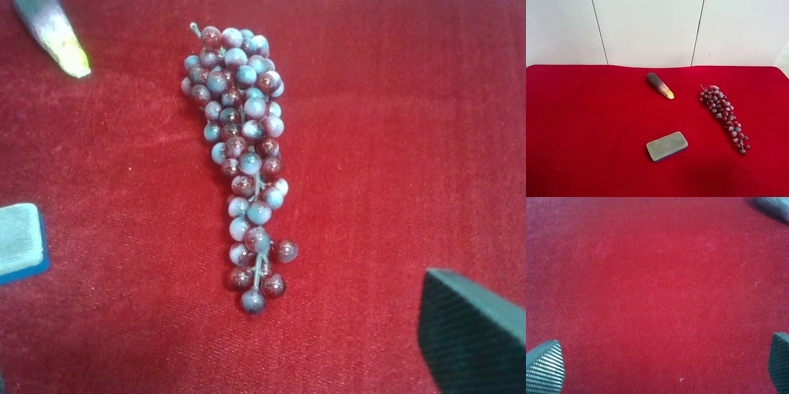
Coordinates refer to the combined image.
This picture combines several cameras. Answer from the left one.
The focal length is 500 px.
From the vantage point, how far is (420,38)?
48.4cm

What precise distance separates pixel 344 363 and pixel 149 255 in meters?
0.16

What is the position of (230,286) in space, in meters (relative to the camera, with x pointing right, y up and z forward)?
(-0.027, -0.056, 0.359)

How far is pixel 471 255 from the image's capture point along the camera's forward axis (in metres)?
0.37

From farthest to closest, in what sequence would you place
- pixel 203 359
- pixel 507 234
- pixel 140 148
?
1. pixel 140 148
2. pixel 507 234
3. pixel 203 359

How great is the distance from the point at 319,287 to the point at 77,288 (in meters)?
0.17

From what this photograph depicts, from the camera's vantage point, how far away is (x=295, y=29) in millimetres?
494

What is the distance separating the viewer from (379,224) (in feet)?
1.27

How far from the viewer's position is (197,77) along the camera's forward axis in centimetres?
41.8

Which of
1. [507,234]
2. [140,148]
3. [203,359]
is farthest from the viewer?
[140,148]

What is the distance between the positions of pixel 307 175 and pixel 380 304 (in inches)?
4.64

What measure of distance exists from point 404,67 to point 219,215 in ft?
0.74

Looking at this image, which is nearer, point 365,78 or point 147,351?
point 147,351

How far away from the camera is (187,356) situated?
1.117ft

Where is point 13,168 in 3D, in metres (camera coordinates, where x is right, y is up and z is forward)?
(-0.209, 0.032, 0.417)

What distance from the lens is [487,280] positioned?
36.3 centimetres

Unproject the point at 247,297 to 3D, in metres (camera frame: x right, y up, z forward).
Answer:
(-0.013, -0.061, 0.339)

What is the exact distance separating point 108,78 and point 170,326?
0.802 feet

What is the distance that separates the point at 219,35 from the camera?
1.385 feet

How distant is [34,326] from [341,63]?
1.105 ft

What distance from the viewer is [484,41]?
18.90 inches

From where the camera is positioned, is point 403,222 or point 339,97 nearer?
point 403,222

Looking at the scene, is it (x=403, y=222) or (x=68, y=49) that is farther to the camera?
(x=68, y=49)
